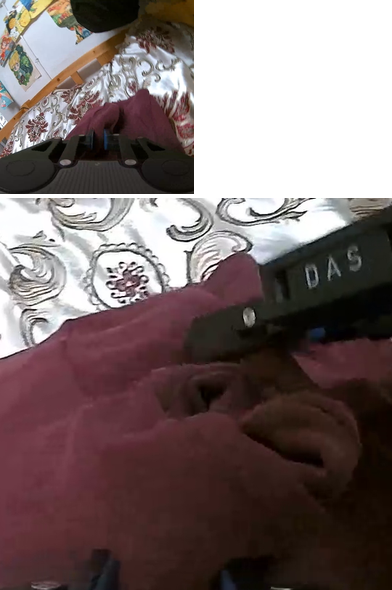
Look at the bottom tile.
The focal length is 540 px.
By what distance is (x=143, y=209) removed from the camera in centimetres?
43.2

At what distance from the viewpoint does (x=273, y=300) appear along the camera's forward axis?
0.157 meters

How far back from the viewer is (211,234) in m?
0.408

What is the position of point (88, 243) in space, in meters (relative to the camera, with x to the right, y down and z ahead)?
(-0.088, -0.127, 0.437)

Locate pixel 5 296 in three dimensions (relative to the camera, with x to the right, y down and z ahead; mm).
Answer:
(-148, -78, 405)

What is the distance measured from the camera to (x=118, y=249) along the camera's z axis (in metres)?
0.429

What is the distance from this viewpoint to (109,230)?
0.437m

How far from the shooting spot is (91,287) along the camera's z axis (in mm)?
422

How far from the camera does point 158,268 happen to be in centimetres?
40.6

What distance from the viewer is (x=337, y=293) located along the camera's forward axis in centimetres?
13.6

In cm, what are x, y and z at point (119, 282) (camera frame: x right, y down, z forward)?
(-5.9, -8.8, 41.9)

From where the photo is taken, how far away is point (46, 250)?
441 millimetres
